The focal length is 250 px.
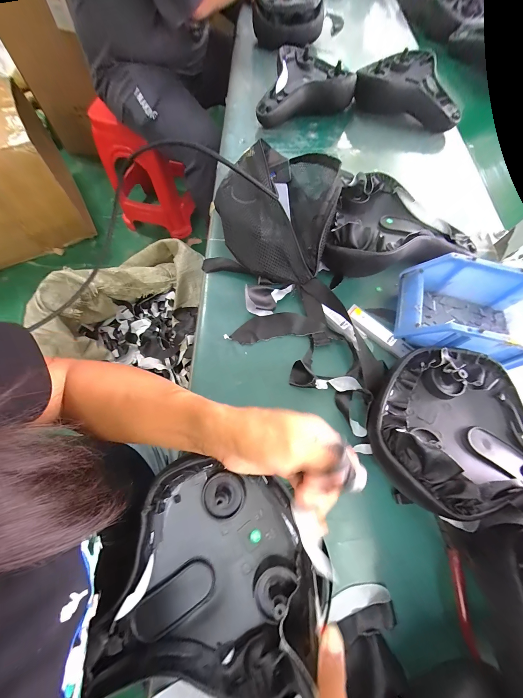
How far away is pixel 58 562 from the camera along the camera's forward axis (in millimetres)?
150

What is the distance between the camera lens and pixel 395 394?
0.296 m

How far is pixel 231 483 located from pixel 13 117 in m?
1.655

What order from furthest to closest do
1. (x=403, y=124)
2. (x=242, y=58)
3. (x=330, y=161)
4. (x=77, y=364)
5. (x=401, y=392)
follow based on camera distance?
(x=242, y=58) > (x=403, y=124) > (x=330, y=161) > (x=401, y=392) > (x=77, y=364)

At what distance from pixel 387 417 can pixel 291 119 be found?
2.207ft

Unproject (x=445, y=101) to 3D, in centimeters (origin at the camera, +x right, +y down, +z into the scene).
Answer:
(41.0, -54.9, 55.3)

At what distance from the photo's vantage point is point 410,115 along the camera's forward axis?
57.2 cm

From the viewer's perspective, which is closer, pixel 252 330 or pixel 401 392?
pixel 401 392

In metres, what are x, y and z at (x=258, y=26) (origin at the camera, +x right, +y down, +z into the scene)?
(-0.010, -1.038, 0.803)

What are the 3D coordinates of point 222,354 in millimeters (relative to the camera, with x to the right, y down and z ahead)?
(-56, 8, 358)

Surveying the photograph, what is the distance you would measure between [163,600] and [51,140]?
250.8 cm

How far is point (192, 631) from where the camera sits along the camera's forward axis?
0.209 metres

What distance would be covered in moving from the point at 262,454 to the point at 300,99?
728mm

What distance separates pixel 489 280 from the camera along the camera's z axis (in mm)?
348

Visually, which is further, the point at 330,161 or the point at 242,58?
the point at 242,58

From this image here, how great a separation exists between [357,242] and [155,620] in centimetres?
46.1

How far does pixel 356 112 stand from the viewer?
600mm

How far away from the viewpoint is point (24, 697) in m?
0.120

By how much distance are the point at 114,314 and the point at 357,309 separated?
0.800m

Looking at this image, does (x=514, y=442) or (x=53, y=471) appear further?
(x=514, y=442)

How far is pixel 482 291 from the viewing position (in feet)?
1.208

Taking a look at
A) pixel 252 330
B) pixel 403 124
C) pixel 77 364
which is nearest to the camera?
pixel 77 364

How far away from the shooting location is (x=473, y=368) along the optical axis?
0.983 feet
